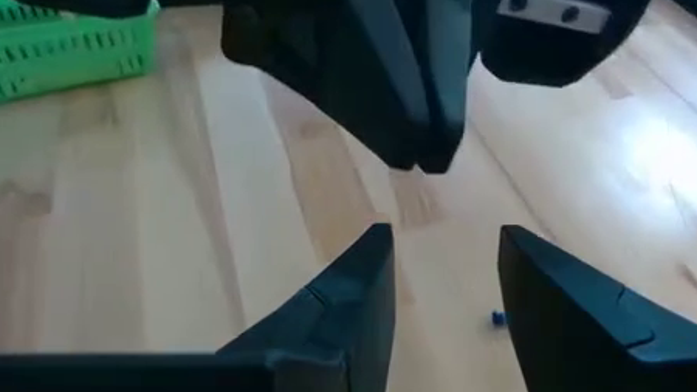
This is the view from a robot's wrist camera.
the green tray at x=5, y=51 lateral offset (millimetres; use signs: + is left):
+258
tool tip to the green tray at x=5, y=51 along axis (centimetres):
21
